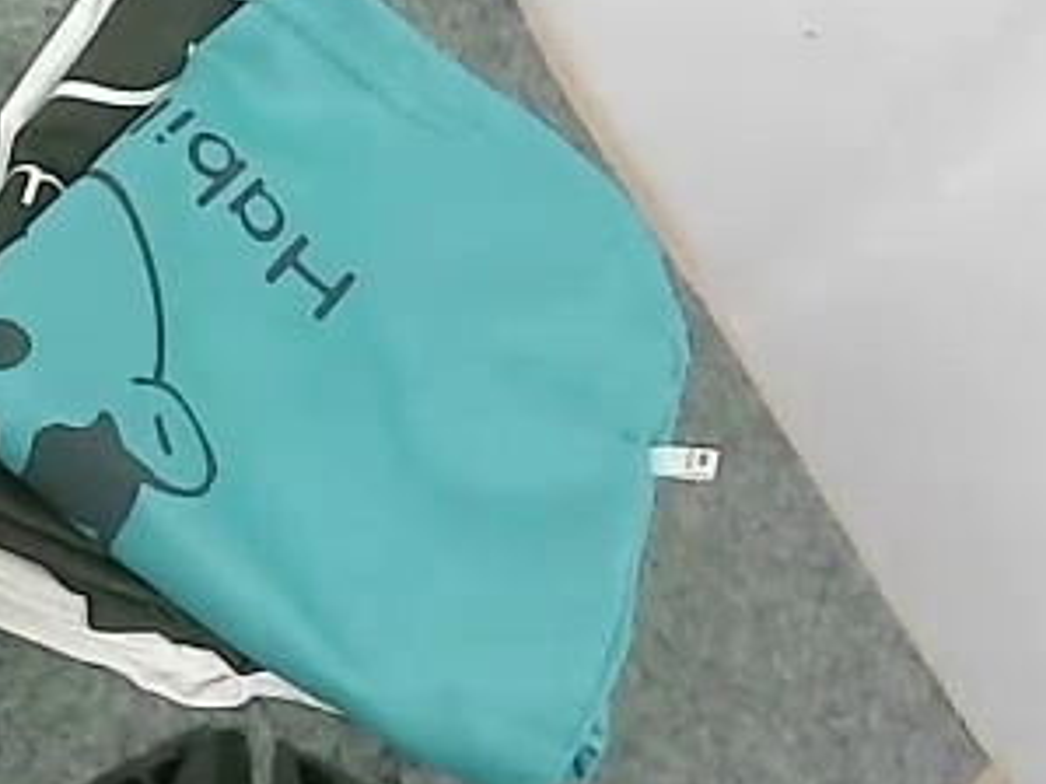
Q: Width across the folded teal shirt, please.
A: 13.9 cm.
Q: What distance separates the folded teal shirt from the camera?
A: 32.0 cm.
